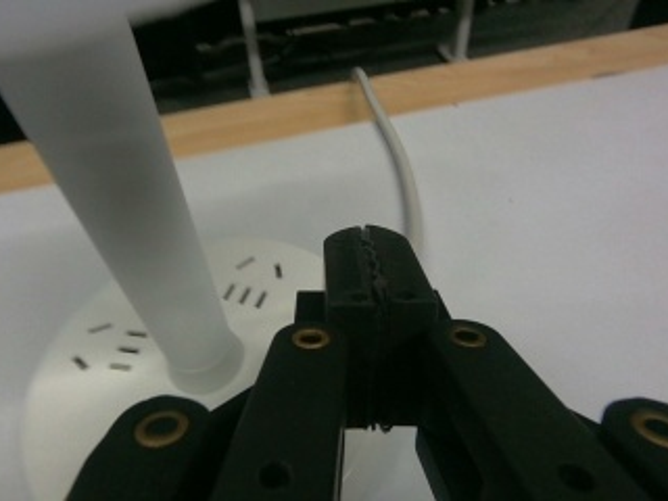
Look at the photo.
The surface at <94, 433> is how far from the camera? Answer: 5.1 inches
Say the depth of the tapered stem located at <117, 197>. If it isn't there, say "missing". Answer: 3.5 inches
